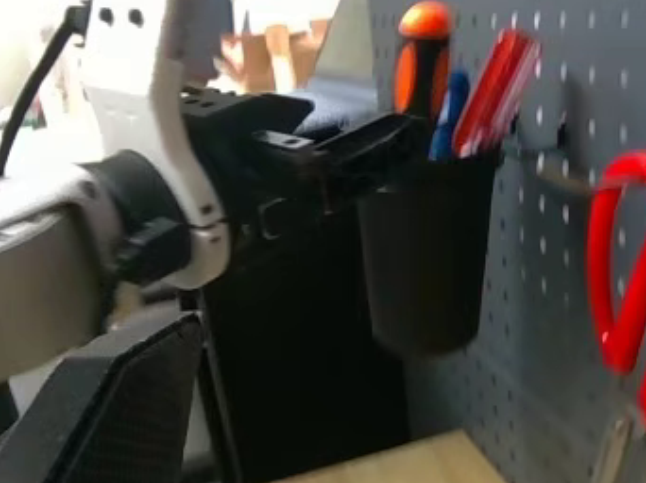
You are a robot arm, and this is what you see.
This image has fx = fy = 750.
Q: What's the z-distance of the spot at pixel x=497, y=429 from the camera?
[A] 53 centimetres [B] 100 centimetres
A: A
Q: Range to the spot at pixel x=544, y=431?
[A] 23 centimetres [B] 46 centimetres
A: B
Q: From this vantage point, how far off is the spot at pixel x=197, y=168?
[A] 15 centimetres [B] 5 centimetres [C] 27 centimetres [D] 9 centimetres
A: C
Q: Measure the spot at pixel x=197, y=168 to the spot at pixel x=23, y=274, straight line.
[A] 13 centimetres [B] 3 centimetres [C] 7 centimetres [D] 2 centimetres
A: C
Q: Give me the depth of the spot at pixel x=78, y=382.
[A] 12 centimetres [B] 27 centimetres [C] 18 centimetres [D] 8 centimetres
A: D
